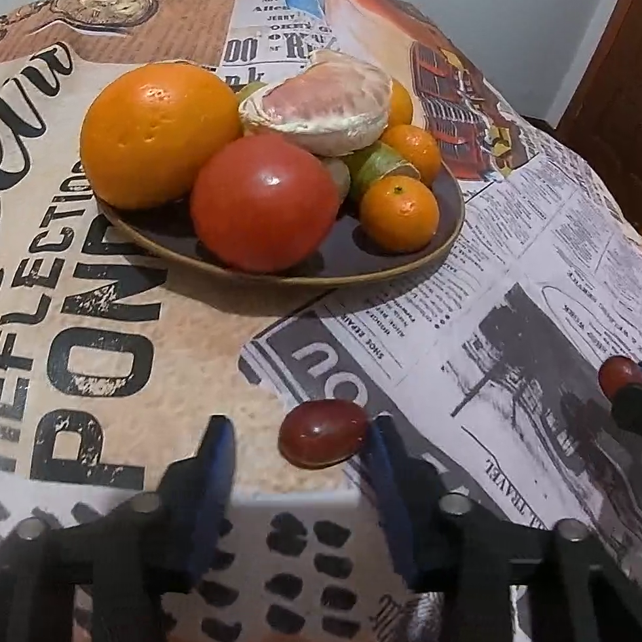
Which of the dark red grape seen at (322, 433) and the dark plate seen at (450, 224) is at the greater distance from the camera? -> The dark plate
How wide should I open the fingers to get around the red tomato seen at (263, 201)? -> Roughly 4.7 centimeters
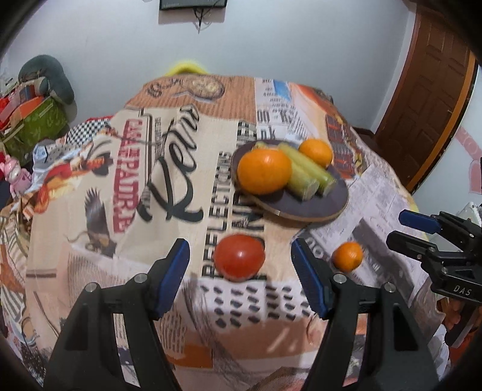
Which of the small orange seen at (347, 256) and the dark round plate seen at (310, 207) is at the greater distance from the camera? -> The dark round plate
